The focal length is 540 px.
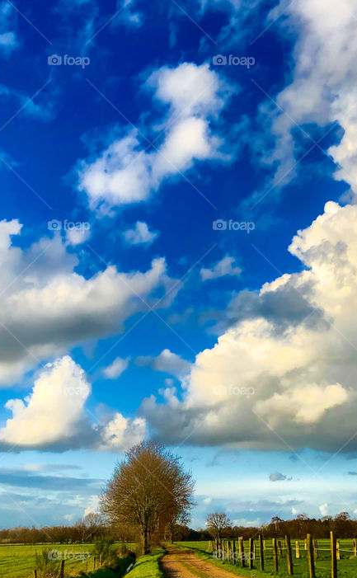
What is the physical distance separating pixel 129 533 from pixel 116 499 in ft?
27.4

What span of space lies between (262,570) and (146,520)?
1213 inches

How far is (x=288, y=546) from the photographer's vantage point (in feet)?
107

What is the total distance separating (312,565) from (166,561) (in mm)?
28323

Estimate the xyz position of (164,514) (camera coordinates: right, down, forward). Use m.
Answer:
(-1.86, 30.08, 67.07)

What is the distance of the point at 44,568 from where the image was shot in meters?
30.4

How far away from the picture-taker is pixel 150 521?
64.2 meters

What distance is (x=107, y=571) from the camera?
4100 cm

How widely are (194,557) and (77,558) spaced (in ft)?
49.3

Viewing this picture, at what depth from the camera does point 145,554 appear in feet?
204

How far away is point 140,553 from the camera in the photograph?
2683 inches

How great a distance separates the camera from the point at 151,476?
217 feet

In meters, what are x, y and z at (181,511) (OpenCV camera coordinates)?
(0.41, 30.96, 69.94)

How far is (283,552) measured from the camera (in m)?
60.4

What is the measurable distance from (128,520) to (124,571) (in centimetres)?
1715

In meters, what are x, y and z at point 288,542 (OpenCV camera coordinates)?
(6.75, 15.90, 31.85)

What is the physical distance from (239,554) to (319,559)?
7498 millimetres

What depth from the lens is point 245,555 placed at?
48.7 m
